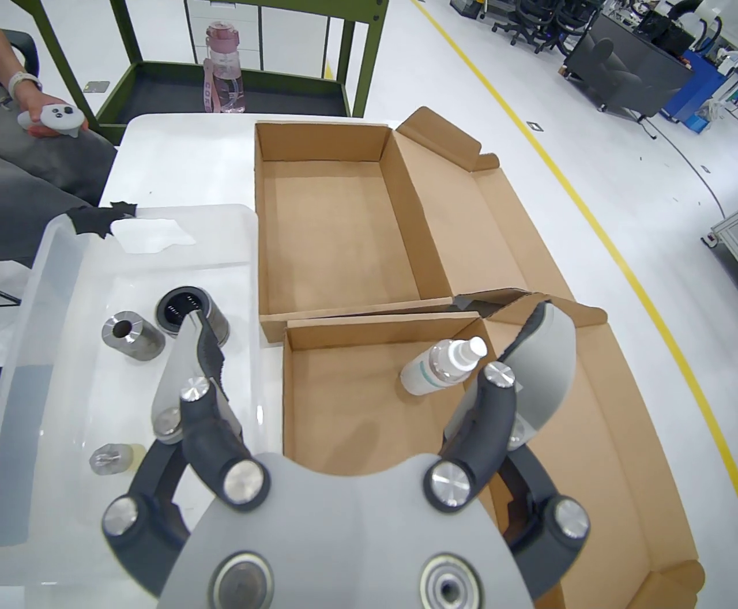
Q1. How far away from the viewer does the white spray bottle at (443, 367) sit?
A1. 23.2 centimeters.

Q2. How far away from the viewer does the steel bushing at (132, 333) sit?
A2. 25.6 centimeters.

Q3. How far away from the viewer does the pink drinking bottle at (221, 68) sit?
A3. 68.9 centimeters.

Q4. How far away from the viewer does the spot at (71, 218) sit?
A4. 25.1 centimeters.

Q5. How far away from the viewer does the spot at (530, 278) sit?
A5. 43.8 centimeters.

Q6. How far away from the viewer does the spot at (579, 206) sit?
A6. 157.7 centimeters.

